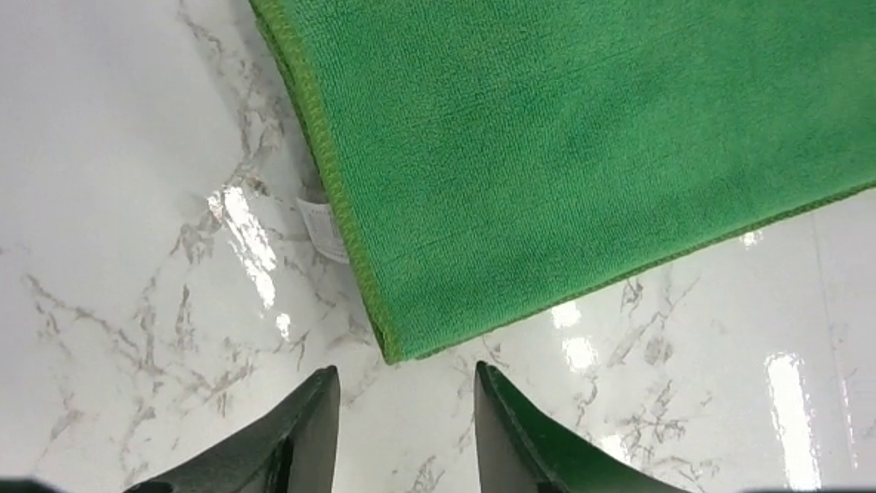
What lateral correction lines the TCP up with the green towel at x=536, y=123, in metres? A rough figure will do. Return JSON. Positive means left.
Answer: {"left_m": -0.04}
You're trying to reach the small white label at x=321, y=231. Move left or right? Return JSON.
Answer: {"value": "left"}
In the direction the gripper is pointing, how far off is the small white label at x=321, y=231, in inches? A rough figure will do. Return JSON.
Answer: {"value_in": 3}
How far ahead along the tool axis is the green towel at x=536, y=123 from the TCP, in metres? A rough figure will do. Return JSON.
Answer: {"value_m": 0.09}
